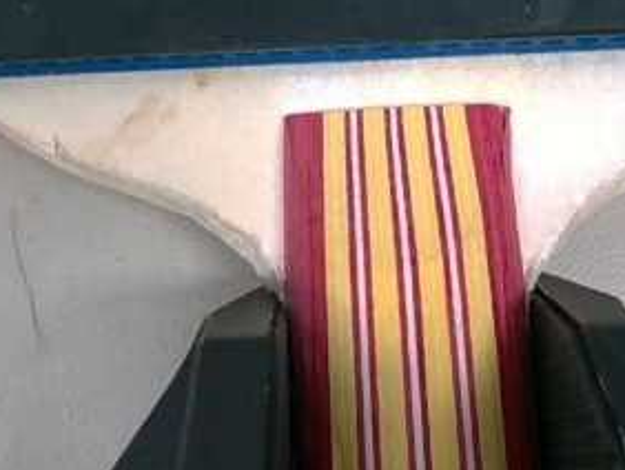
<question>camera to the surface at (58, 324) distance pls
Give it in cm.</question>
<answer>10.8</answer>
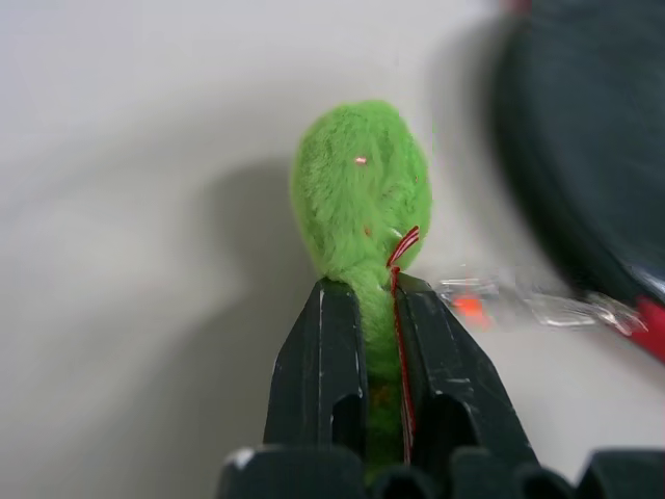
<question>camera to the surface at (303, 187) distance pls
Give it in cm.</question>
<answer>9.5</answer>
